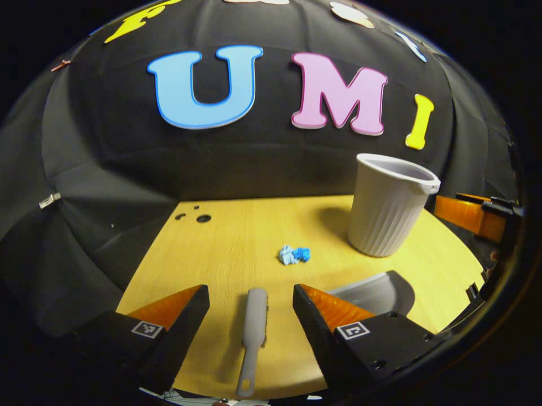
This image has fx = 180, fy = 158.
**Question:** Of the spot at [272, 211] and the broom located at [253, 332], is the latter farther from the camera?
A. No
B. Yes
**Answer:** A. No

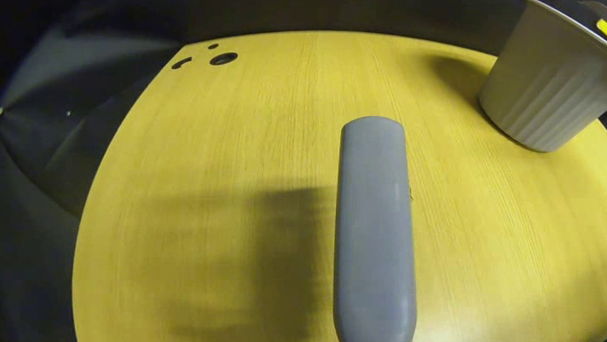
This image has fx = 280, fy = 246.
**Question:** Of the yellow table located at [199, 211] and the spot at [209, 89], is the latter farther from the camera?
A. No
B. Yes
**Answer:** B. Yes

